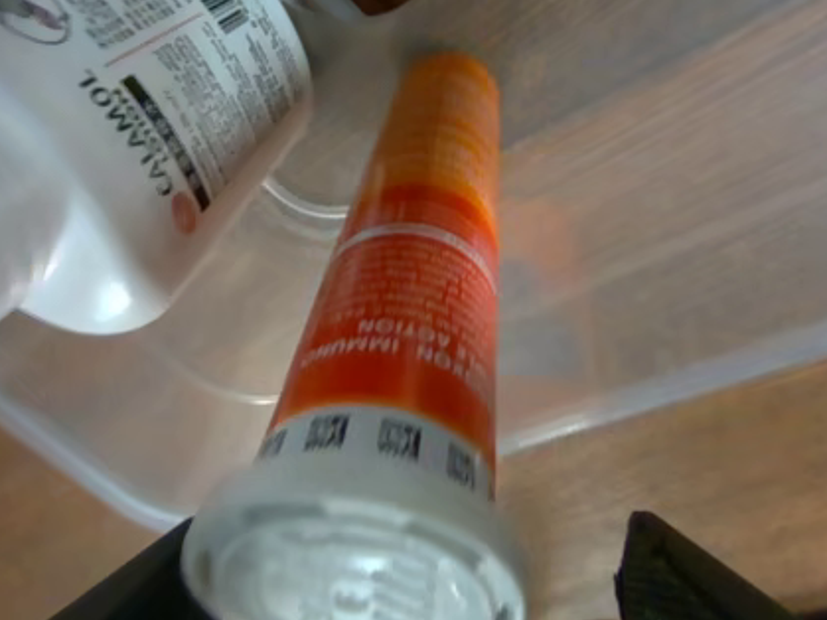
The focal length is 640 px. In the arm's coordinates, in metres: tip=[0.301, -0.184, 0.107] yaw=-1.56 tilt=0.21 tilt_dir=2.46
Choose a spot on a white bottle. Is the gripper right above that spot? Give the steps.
White bottle: pixel (50, 119)
Spot straight below the gripper: (477, 209)
Gap right in the picture ≈ -0.051 m
Gap up in the picture ≈ 0.056 m
Picture right, in the arm's axes = (cos(yaw), sin(yaw)) = (cos(-1.56), sin(-1.56)) = (0.011, -1.000)
Picture up, in the arm's axes = (-sin(yaw), cos(yaw)) = (1.000, 0.011)
Move = gap right × picture right + gap up × picture up = -0.051 × (0.011, -1.000) + 0.056 × (1.000, 0.011) = (0.055, 0.052) m
Goal = tip + move = (0.301, -0.184) + (0.055, 0.052) = (0.356, -0.132) m
Length of the move = √(0.055² + 0.052²) = 0.076 m
Lined up (within 0.02 m)? 0.076 ≥ 0.02, so no
